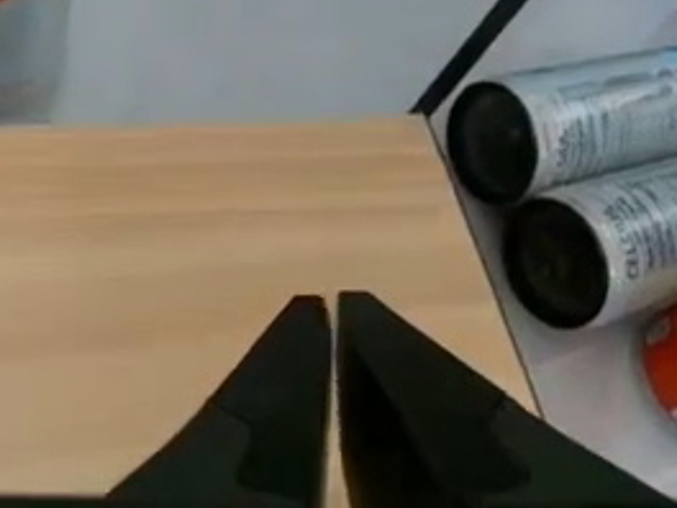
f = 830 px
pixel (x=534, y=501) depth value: 6.0 centimeters
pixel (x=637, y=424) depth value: 36.2 centimeters
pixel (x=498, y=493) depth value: 6.1 centimeters
